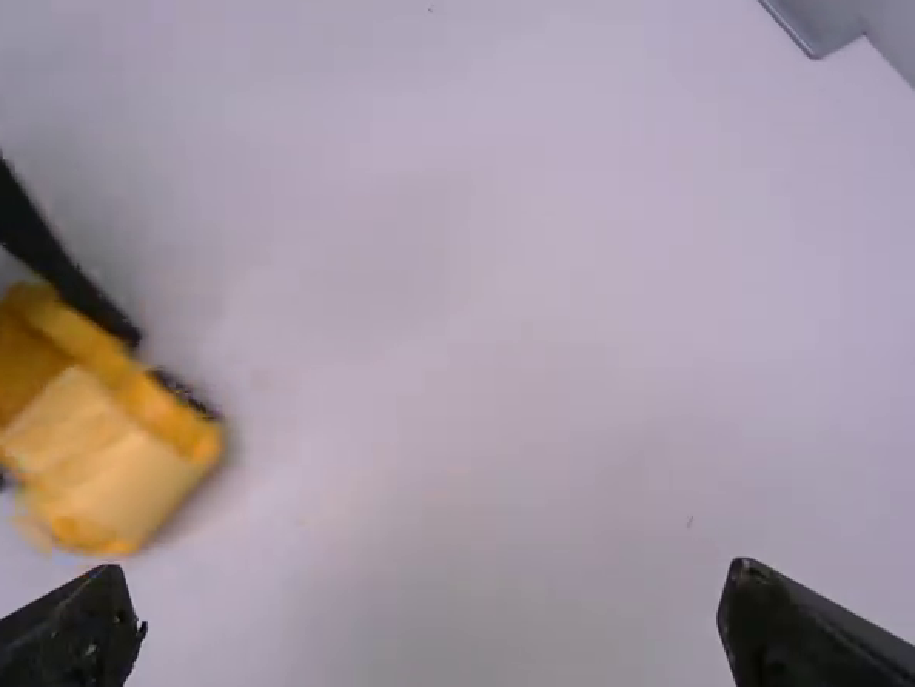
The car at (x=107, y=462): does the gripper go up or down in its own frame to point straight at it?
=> down
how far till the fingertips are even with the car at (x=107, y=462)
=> about 3.3 inches
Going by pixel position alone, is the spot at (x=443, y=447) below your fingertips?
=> no
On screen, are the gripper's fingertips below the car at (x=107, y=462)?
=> yes
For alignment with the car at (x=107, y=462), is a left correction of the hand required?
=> yes
